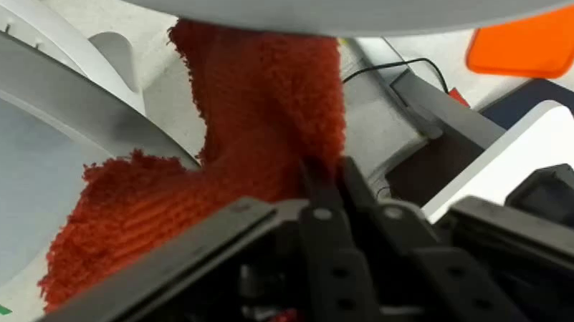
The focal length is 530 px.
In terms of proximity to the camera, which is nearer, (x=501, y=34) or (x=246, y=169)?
(x=246, y=169)

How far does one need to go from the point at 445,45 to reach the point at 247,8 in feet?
4.389

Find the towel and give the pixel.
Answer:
[277, 88]

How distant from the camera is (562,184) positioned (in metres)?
0.863

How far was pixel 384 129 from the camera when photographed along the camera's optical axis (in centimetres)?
153.1

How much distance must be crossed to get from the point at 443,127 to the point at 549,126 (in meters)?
0.413

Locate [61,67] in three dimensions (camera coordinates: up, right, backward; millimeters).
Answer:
(45, -109, -245)

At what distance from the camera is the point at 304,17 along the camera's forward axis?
0.647 feet

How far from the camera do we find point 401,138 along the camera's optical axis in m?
1.570

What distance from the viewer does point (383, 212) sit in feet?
0.441

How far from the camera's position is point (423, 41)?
139.9 cm

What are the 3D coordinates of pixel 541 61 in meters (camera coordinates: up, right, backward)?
(0.285, 0.720, -1.558)

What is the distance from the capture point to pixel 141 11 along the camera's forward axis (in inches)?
44.34

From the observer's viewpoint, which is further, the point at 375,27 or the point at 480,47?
the point at 480,47

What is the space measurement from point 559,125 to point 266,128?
0.770 m

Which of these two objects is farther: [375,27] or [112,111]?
[112,111]

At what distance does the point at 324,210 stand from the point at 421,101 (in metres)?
1.198

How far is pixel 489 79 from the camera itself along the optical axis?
1.544m
